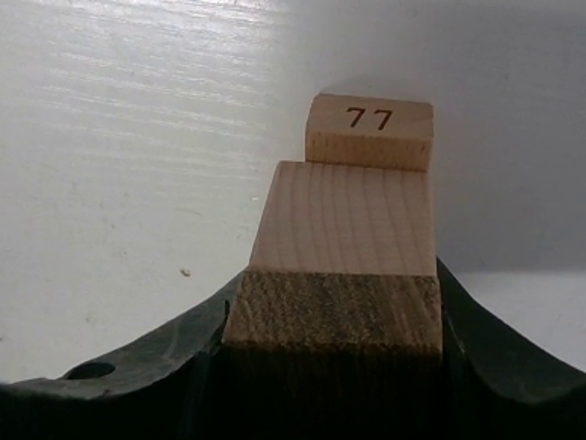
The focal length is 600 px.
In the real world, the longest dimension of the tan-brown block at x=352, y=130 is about 24 millimetres.
